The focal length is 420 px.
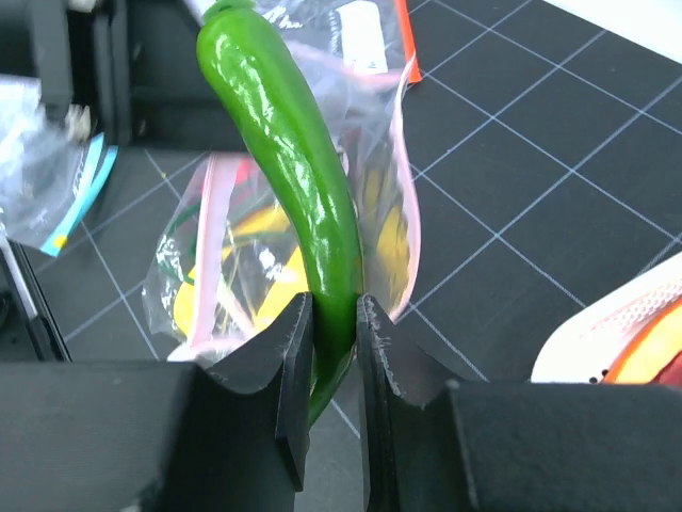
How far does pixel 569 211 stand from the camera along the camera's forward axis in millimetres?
396

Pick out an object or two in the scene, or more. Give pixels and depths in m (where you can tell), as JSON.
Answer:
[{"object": "pepper", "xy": [298, 181], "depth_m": 0.137}, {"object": "open bag", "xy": [266, 256]}]

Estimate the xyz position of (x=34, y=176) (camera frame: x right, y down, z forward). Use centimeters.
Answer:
(-36.3, -9.3, 48.6)

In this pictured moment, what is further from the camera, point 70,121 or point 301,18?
point 301,18

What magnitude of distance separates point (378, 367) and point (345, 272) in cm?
5.9

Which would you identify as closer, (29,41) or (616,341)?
(29,41)

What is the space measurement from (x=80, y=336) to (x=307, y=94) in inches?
15.82

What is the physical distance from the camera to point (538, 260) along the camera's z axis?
38.0 cm

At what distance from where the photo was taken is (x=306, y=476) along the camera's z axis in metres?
0.333

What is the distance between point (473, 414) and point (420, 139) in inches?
18.15

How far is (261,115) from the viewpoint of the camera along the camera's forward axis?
13.6 centimetres

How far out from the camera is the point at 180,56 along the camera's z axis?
0.171 m

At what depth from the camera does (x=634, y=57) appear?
1.533 ft

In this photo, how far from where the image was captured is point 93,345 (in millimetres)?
414

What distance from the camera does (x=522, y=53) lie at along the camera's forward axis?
496 mm

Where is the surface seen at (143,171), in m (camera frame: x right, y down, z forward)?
(-0.245, -0.103, 0.509)

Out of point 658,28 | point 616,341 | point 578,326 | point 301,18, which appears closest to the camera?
point 578,326
